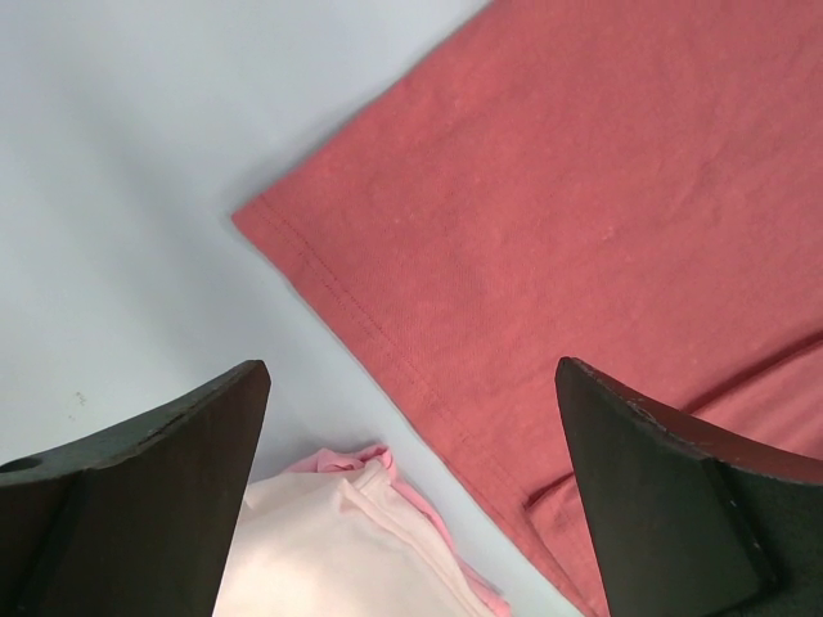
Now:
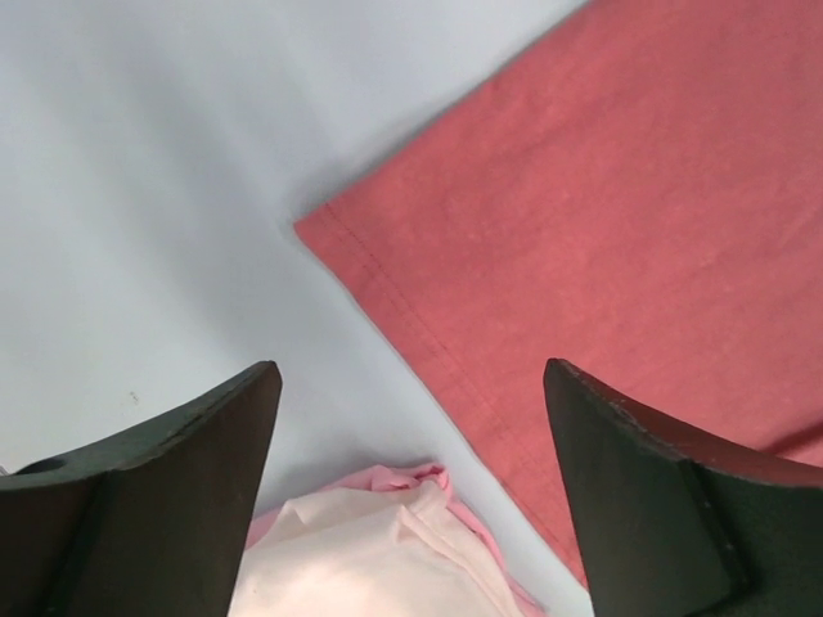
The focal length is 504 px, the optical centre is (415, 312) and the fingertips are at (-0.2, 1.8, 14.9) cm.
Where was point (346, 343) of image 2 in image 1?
[284, 330]
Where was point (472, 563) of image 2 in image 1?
[418, 540]
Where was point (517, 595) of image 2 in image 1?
[468, 576]
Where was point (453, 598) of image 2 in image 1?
[404, 578]
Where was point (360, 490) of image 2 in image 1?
[306, 473]
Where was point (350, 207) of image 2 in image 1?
[283, 196]
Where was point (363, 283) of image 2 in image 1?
[299, 269]
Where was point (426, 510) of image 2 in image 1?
[369, 486]
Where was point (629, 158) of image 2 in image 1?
[529, 144]
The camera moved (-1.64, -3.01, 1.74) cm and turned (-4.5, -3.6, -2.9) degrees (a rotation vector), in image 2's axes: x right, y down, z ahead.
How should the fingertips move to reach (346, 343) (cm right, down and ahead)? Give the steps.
Same point in image 1: (284, 330)
Lens distortion: small
Corrected for the turn = (284, 330) rotated by (4.5, 3.6, 2.9) degrees = (317, 285)
Shift in y = 285 - 343 = -58 px
Pixels from centre = 285 - 312 = -27 px
Depth = (focal length * move down - pixels from centre * move ahead) / shift = (504 * (-3.01) - (-27) * 1.74) / (-58) = (-1517.04 - (-46.98)) / (-58) = -1470.06 / (-58) = 25.3 cm
Right of the camera = (x - centre x) * depth / focal length = (346 - 415) * 25.3 / 504 = -3.5 cm
Down from the camera = (y - centre y) * depth / focal length = (343 - 312) * 25.3 / 504 = 1.6 cm
Offset = (right, down, depth) - fingertips = (-3.5, 1.6, 25.3) - (-0.2, 1.8, 14.9) = (-3.3, -0.2, 10.4) cm
Between the fingers? no
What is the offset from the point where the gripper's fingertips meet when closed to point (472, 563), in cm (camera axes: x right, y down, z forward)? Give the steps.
Same point in image 1: (418, 540)
Lens distortion: small
Corrected for the turn = (418, 540) rotated by (4.5, 3.6, 2.9) degrees = (439, 495)
Shift in y = 495 - 563 = -68 px
Pixels from centre = 495 - 312 = 183 px
Depth = (focal length * move down - pixels from centre * move ahead) / shift = (504 * (-3.01) - 183 * 1.74) / (-68) = (-1517.04 - 318.42) / (-68) = -1835.46 / (-68) = 27.0 cm
Right of the camera = (x - centre x) * depth / focal length = (472 - 415) * 27.0 / 504 = 3.1 cm
Down from the camera = (y - centre y) * depth / focal length = (563 - 312) * 27.0 / 504 = 13.4 cm
Offset = (right, down, depth) - fingertips = (3.1, 13.4, 27.0) - (-0.2, 1.8, 14.9) = (3.3, 11.6, 12.1) cm
Between the fingers? no
